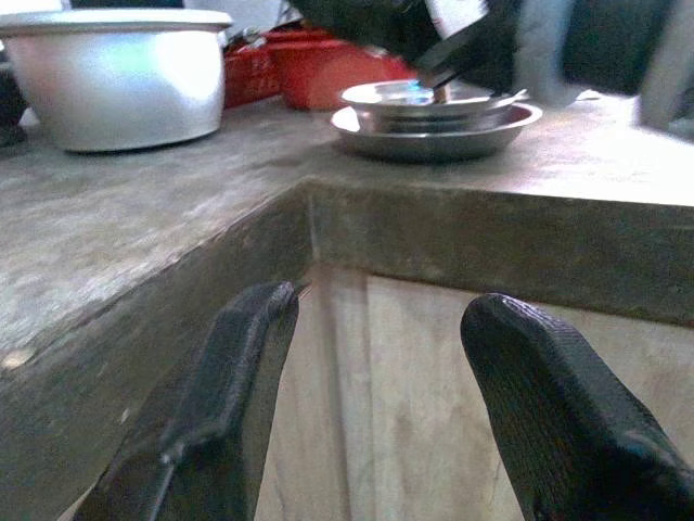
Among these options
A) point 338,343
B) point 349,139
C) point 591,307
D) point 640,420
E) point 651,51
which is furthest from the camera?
point 338,343

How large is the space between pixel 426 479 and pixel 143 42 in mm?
511

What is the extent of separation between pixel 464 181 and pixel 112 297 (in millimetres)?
225

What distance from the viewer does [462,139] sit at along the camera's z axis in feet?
1.062

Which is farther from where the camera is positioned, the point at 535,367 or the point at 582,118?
the point at 582,118

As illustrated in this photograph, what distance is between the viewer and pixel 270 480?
1.180ft

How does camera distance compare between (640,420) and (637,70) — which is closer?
(640,420)

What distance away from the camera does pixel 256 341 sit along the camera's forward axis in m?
0.072

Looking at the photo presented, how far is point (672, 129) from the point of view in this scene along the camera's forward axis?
0.465 ft

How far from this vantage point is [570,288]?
0.951 ft

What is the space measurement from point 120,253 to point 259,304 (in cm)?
17.9

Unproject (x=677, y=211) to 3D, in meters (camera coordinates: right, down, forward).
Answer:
(0.182, -0.027, 0.245)

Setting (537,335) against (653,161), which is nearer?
(537,335)

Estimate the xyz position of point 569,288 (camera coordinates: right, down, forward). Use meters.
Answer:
(0.144, 0.018, 0.290)

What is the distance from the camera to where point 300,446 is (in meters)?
0.405

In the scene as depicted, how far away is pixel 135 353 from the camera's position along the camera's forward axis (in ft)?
0.665

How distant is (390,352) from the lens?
0.405 meters

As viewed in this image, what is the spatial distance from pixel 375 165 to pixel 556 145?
16.4 centimetres

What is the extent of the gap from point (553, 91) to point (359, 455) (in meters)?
0.439

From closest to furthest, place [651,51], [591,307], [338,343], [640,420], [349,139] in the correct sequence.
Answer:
[640,420] → [651,51] → [591,307] → [349,139] → [338,343]

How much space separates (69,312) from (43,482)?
0.066 meters

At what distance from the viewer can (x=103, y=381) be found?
0.188 meters

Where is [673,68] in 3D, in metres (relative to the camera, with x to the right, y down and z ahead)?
(0.102, -0.060, 0.139)
